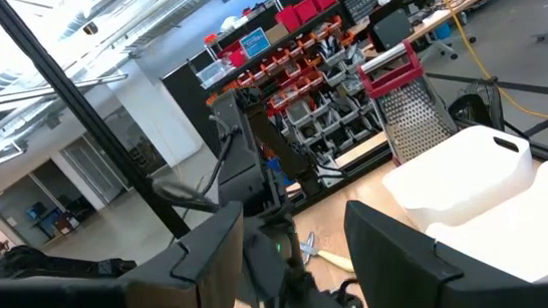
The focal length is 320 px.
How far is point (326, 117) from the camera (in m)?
2.50
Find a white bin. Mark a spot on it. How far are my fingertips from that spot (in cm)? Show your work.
Where the fingertips would meet: pixel (293, 214), depth: about 10.9 cm
White bin: pixel (468, 175), depth: about 51.6 cm
Forward = object depth - fingertip depth = 51.6 - 10.9 = 40.7 cm
Right of the fingertips: about 32.1 cm
Down from the fingertips: about 0.7 cm
Distance = sqrt(forward^2 + right^2 + down^2) = sqrt(40.7^2 + 32.1^2 + 0.7^2) = 51.8 cm
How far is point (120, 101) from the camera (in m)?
5.07
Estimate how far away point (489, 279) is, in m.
0.06
